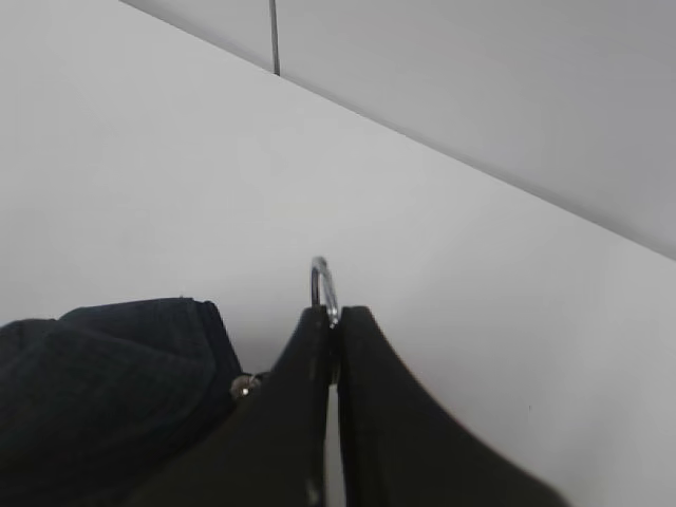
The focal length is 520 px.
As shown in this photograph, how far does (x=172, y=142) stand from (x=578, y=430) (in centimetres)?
30.9

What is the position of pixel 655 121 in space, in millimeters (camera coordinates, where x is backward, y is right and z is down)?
(-275, 166, -59)

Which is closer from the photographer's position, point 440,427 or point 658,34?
point 440,427

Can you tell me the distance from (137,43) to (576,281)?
0.397 m

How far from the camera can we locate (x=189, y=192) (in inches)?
13.52

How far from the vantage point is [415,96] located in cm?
36.3

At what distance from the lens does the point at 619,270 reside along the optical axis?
303 millimetres

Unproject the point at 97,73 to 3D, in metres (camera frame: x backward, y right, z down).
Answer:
(-0.424, -0.197, -0.131)

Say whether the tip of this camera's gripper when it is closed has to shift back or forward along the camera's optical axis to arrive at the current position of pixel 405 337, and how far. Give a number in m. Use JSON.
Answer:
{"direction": "forward", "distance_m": 0.152}

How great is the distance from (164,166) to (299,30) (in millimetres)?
143

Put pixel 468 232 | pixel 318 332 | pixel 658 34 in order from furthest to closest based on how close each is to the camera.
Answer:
pixel 468 232, pixel 658 34, pixel 318 332

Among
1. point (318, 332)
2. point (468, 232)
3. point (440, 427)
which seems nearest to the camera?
point (440, 427)

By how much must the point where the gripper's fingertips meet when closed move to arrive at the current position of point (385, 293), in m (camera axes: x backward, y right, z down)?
(-0.170, 0.026, 0.008)

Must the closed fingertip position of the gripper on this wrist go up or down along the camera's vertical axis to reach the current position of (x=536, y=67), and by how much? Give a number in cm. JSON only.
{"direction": "up", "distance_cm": 12.0}

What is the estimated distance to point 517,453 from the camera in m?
0.236

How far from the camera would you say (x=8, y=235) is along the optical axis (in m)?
0.319

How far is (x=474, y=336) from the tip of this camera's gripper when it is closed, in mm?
171

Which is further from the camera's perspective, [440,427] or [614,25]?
[614,25]

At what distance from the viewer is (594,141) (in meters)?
0.303

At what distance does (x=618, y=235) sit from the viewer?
1.093 feet

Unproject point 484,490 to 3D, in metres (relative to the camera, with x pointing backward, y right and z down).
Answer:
(-0.057, 0.016, 0.028)

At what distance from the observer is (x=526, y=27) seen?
284 mm

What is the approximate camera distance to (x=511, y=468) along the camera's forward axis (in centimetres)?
6.3

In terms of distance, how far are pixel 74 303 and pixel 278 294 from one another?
0.369 ft

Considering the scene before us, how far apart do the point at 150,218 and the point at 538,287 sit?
0.781ft

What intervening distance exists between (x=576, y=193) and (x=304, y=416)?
30.7 centimetres

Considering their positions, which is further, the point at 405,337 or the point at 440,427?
the point at 405,337
